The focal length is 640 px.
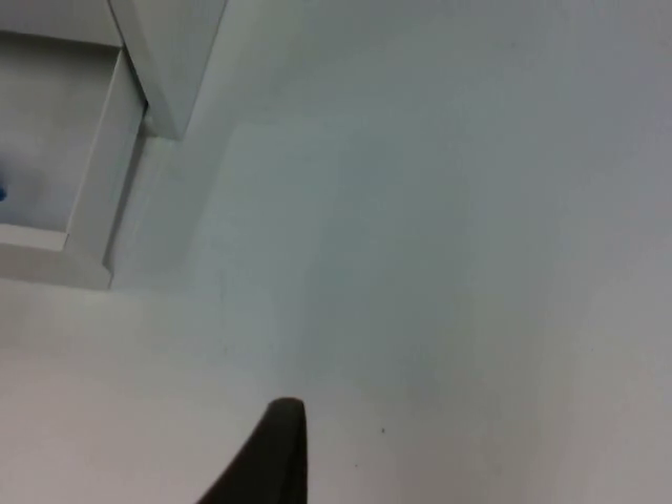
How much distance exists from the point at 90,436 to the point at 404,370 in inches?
7.77

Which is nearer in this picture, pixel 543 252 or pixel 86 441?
pixel 86 441

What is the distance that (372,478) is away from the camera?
383mm

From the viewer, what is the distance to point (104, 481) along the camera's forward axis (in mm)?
379

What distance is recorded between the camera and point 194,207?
46.4cm

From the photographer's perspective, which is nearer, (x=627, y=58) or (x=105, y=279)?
(x=105, y=279)

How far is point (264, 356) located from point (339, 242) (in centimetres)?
9.9

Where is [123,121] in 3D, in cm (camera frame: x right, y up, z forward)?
(-14.0, 9.9, 42.6)

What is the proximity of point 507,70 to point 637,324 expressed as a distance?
23.1 centimetres

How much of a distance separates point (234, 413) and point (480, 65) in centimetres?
34.2

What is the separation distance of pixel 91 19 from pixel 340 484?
1.026ft

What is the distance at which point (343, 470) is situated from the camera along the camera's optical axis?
1.260 ft

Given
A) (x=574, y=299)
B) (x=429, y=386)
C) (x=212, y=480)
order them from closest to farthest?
(x=212, y=480), (x=429, y=386), (x=574, y=299)

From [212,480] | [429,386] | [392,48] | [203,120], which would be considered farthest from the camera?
[392,48]

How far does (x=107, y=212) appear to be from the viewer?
0.42m

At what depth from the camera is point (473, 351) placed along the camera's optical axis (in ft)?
1.38

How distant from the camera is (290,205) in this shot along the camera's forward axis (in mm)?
467

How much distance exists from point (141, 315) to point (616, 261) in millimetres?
328

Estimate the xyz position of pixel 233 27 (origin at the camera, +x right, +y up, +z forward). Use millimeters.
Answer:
(-85, 205, 543)

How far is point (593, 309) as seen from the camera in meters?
0.43

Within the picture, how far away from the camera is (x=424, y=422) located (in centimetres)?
39.8

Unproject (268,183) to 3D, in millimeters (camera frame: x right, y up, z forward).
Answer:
(-49, 65, 475)

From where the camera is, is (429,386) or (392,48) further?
(392,48)
